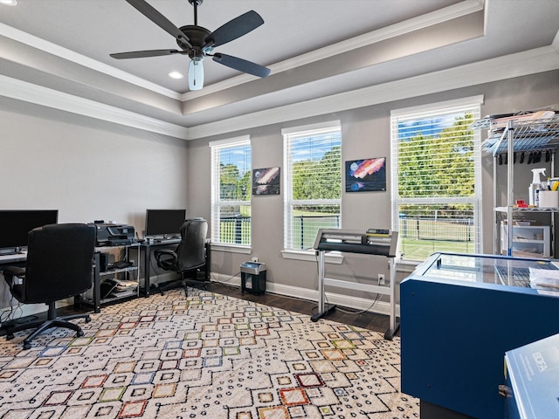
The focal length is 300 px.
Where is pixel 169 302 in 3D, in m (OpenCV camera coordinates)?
(-1.44, 1.22, 3.95)

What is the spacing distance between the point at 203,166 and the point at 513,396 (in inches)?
202

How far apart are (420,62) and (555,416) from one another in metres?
3.15

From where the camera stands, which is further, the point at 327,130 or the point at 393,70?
the point at 327,130

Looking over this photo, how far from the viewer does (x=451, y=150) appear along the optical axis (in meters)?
3.19

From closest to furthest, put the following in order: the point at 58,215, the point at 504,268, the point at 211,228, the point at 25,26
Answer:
the point at 504,268 → the point at 25,26 → the point at 58,215 → the point at 211,228

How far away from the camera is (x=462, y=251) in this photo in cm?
316

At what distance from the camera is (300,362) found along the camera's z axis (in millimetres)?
2420

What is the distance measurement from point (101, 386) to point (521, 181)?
3.88 metres

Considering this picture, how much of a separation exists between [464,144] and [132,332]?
12.8 ft

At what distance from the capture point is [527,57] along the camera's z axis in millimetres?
2756

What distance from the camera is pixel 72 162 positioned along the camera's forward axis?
392cm

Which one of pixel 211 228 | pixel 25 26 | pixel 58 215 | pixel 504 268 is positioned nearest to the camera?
pixel 504 268

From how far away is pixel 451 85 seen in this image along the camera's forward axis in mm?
3141

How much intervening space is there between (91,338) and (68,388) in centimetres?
85

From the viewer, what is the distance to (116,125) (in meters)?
4.41

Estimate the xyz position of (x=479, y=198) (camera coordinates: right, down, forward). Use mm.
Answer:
(2027, -111, 3059)

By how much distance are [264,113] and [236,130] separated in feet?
2.08

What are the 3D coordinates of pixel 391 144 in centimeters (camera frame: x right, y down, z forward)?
(131, -76, 351)

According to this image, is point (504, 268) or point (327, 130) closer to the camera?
point (504, 268)

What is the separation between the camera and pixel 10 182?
134 inches

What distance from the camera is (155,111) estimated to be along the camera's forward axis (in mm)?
4426

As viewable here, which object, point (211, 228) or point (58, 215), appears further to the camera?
point (211, 228)
